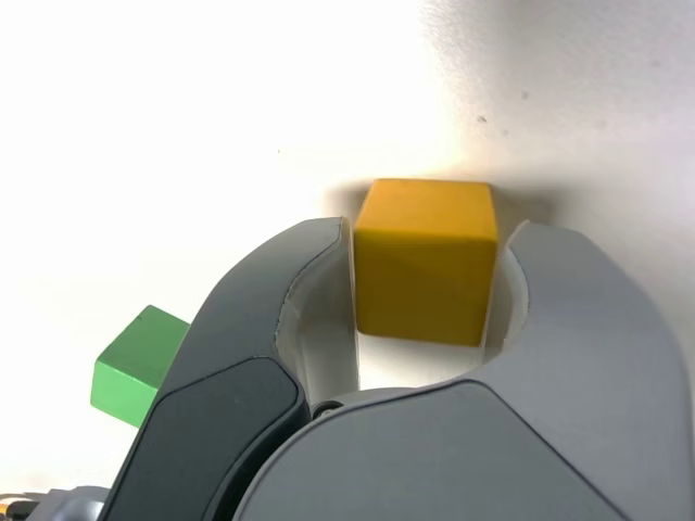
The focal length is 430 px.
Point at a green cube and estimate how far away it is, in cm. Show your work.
Location: (131, 368)
Edges: (108, 413), (159, 309)
Span in pixels = sqrt((159 - 108)**2 + (413 - 309)**2) = 116 px
Real span ~ 5.4 cm
Distance from the camera = focal length * real span / span in pixels = 430 * 5.4 / 116 = 20.0 cm
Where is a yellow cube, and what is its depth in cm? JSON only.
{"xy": [426, 233], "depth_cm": 11.1}
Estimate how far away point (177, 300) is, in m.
0.210
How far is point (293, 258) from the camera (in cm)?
10.0
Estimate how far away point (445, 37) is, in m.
0.123
